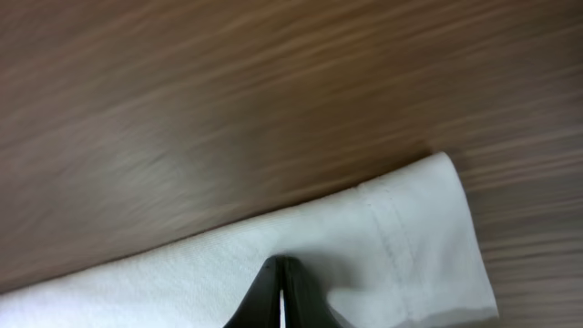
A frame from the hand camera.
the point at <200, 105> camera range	9.7 cm
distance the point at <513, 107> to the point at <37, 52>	15.7 cm
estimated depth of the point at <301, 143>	9.2 cm
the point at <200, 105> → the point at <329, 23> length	4.7 cm
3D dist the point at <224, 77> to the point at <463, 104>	7.1 cm
